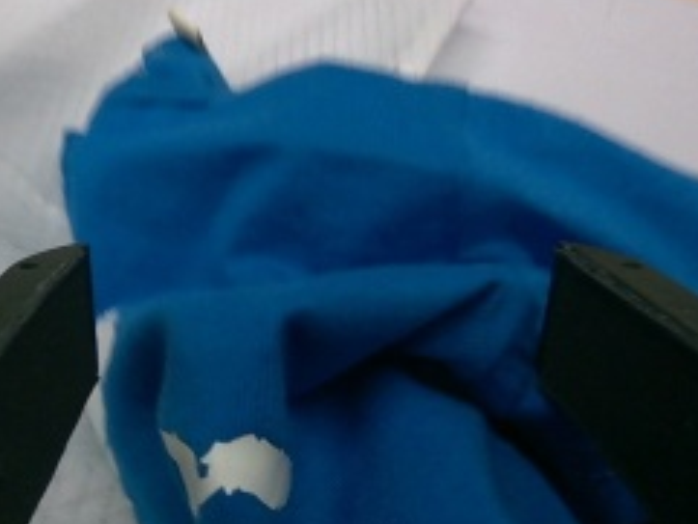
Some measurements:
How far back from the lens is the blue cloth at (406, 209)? 13.2 cm.
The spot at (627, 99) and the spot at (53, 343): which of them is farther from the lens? The spot at (627, 99).
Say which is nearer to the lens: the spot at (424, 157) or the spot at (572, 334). The spot at (572, 334).
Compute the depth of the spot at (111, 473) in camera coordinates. 14.2 cm.
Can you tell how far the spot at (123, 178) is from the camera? 12.8 cm.
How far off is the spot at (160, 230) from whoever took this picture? 12.6 cm.
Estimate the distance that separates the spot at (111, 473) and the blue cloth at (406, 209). 9.0 cm.
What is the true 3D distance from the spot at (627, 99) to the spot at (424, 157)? 17.8 cm.
